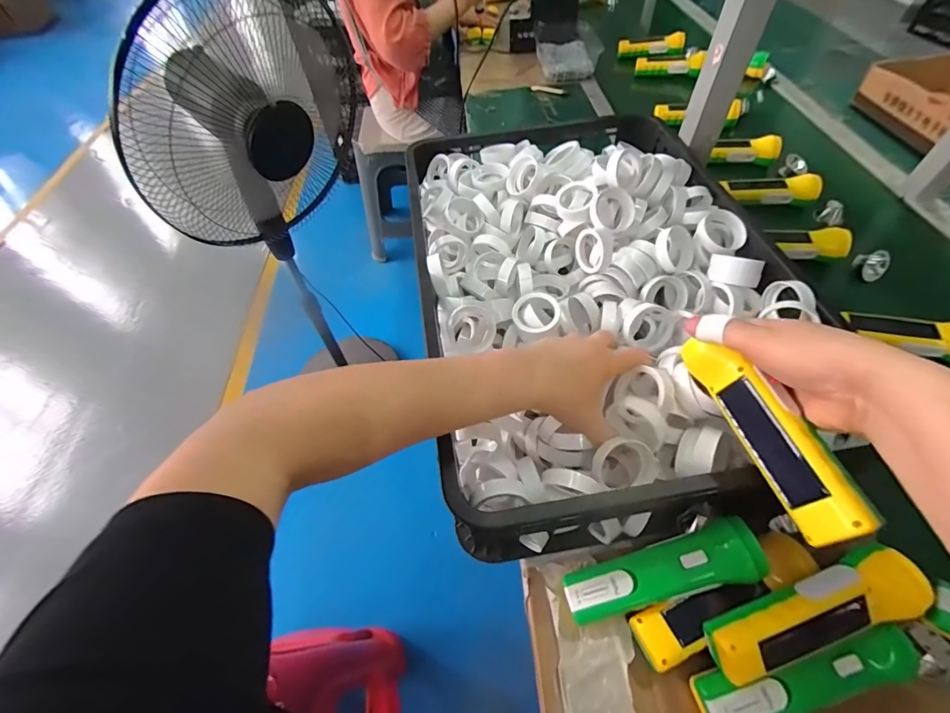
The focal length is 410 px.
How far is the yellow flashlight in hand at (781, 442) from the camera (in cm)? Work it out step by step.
Opposite edges: (700, 340), (852, 540)
Real span ≈ 18.3 cm
Span in the image = √((852 − 700)² + (540 − 340)²) = 251 px
Distance from the camera = focal length × real span / span in the image = 410 × 18.3 / 251 = 29.9 cm
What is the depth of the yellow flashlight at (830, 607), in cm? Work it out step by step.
Opposite edges: (710, 651), (921, 571)
Real span ≈ 17.4 cm
Span in the image = √((921 − 710)² + (651 − 571)²) = 226 px
Distance from the camera = focal length × real span / span in the image = 410 × 17.4 / 226 = 31.6 cm
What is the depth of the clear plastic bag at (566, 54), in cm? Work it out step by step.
Opposite edges: (535, 48), (603, 48)
Real span ≈ 17.9 cm
Span in the image = 603 − 535 = 68 px
Distance from the camera = focal length × real span / span in the image = 410 × 17.9 / 68 = 107.9 cm
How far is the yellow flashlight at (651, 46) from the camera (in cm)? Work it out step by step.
Opposite edges: (617, 51), (686, 41)
Real span ≈ 18.8 cm
Span in the image = √((686 − 617)² + (51 − 41)²) = 70 px
Distance from the camera = focal length × real span / span in the image = 410 × 18.8 / 70 = 110.1 cm
